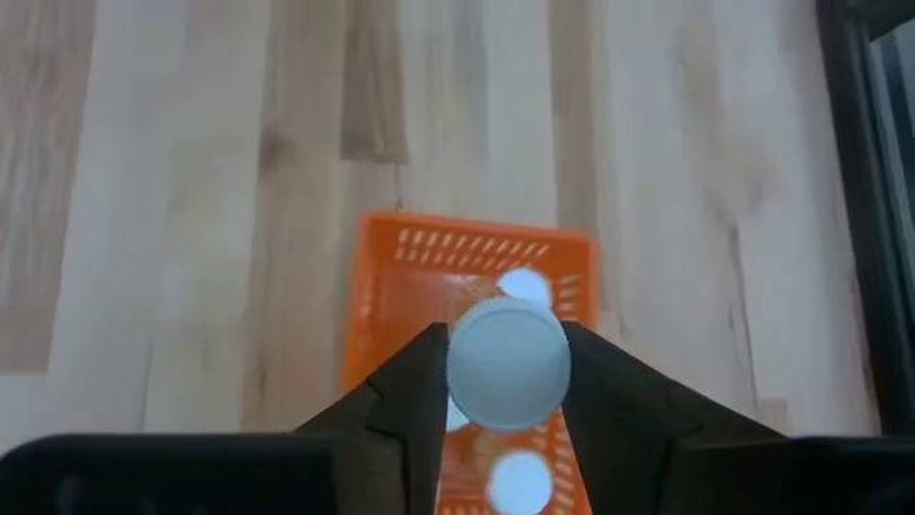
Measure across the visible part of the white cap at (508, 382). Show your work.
Actual size ≈ 2.7 cm
Edges: (508, 298), (508, 431)
Size in the image = 431 − 298 = 133 px
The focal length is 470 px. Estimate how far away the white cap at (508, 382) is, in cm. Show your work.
Distance from the camera = focal length × actual size ÷ size in the image = 470 × 2.7 ÷ 133 = 9.5 cm
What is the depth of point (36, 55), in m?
0.241
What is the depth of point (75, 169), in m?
0.235
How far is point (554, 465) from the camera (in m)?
0.229
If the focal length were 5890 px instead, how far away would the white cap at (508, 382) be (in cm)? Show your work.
Distance from the camera = focal length × actual size ÷ size in the image = 5890 × 2.7 ÷ 133 = 119.6 cm
